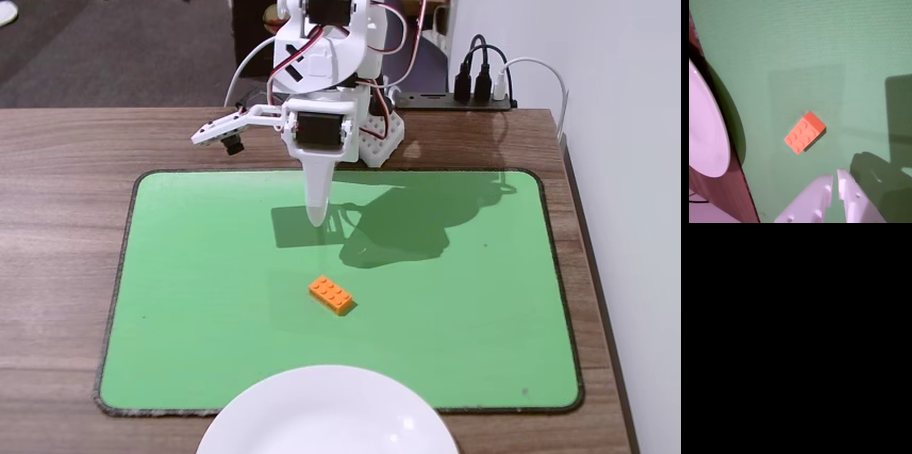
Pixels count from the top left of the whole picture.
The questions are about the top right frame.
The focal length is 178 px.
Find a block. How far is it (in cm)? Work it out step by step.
Location: (804, 132)
Opposite edges: (795, 124), (811, 140)
Apparent size = √((811 − 795)² + (140 − 124)²) = 23 px
Physical size ≈ 1.7 cm
Depth = focal length × physical size / apparent size = 178 × 1.7 / 23 = 13.2 cm
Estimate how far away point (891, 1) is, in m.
0.09
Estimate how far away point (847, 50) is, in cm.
10.5
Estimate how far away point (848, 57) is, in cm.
10.6
